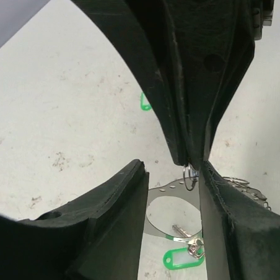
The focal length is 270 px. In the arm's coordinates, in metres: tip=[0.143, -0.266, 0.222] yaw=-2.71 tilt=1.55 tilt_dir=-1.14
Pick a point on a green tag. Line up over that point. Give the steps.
Green tag: pixel (182, 258)
Going straight down, the gripper lands at: (170, 165)
Gap right in the picture ≈ -0.019 m (measured parallel to the ground, though from here the point appears right of the landing spot)
Gap up in the picture ≈ 0.001 m
Picture right, in the arm's axes = (cos(yaw), sin(yaw)) = (cos(-2.71), sin(-2.71)) = (-0.908, -0.418)
Picture up, in the arm's axes = (-sin(yaw), cos(yaw)) = (0.418, -0.908)
Move = gap right * picture right + gap up * picture up = -0.019 * (-0.908, -0.418) + 0.001 * (0.418, -0.908) = (0.018, 0.007) m
Target = tip + move = (0.143, -0.266) + (0.018, 0.007) = (0.161, -0.259) m
Length of the move = sqrt(0.018^2 + 0.007^2) = 0.019 m
Lined up to begin with (within 0.02 m)? 0.019 < 0.02, so yes
